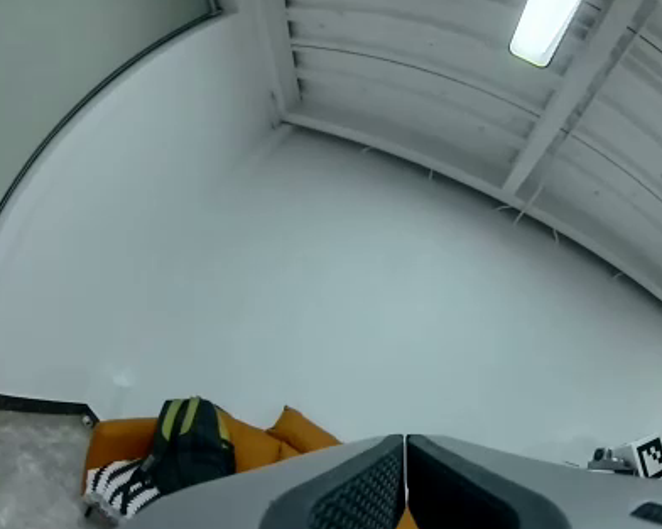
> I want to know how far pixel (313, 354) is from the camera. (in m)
Somewhere near 1.327 metres.
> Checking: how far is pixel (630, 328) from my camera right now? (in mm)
I'd estimate 986 millimetres.
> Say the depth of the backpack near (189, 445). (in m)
Depth: 0.823 metres.
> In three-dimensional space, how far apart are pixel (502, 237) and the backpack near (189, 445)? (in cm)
Somewhere around 199.5 centimetres.
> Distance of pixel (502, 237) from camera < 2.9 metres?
Yes
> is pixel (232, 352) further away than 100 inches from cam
No
